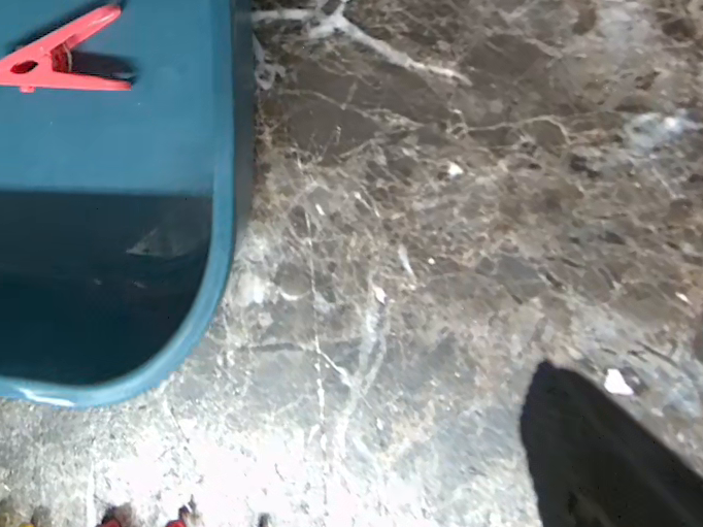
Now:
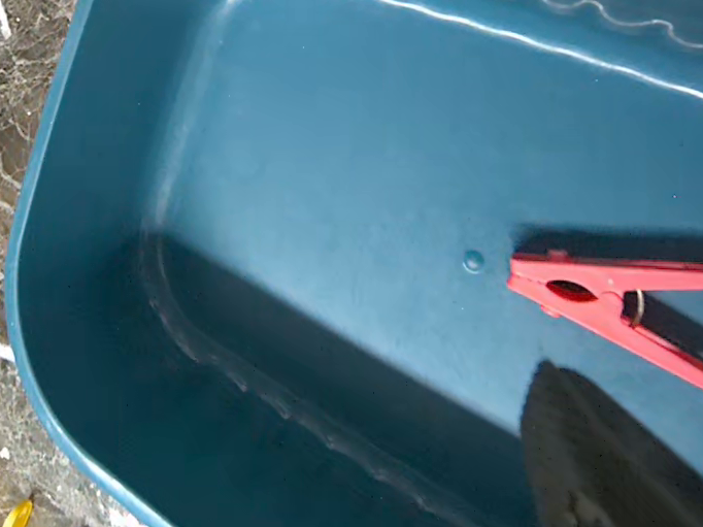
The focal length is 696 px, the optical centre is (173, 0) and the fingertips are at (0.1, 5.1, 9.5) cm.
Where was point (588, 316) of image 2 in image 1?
[37, 77]
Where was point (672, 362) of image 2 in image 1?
[95, 84]
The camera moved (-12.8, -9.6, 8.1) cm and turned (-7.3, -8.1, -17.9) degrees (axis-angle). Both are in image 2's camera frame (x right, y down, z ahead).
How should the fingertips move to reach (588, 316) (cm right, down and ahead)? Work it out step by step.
Match in image 1: (37, 77)
Lens distortion: small
Without the rotation = (37, 77) rotated by (7.3, 8.1, 17.9) degrees = (133, -41)
Parallax in x = 133 - 588 = -455 px
Pixels from centre = 133 - 173 = -40 px
Depth = (focal length * move right - pixels from centre * move ahead) / parallax = (696 * (-12.8) - (-40) * 8.1) / (-455) = (-8908.8 - (-324)) / (-455) = -8584.8 / (-455) = 18.9 cm
Right of the camera ≈ 11.3 cm
Down from the camera ≈ 8.0 cm
Offset = (right, down, depth) - fingertips = (11.3, 8.0, 18.9) - (0.1, 5.1, 9.5) = (11.2, 2.9, 9.4) cm
Would the fingertips close on that exact spot? no
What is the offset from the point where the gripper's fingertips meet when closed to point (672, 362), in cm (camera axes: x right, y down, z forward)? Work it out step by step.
Match in image 1: (95, 84)
Lens distortion: small
Without the rotation = (95, 84) rotated by (7.3, 8.1, 17.9) degrees = (184, -17)
Parallax in x = 184 - 672 = -488 px
Pixels from centre = 184 - 173 = 11 px
Depth = (focal length * move right - pixels from centre * move ahead) / parallax = (696 * (-12.8) - 11 * 8.1) / (-488) = (-8908.8 - 89.1) / (-488) = -8997.9 / (-488) = 18.4 cm
Right of the camera ≈ 13.3 cm
Down from the camera ≈ 8.9 cm
Offset = (right, down, depth) - fingertips = (13.3, 8.9, 18.4) - (0.1, 5.1, 9.5) = (13.2, 3.8, 8.9) cm
Would the fingertips close on that exact spot? no
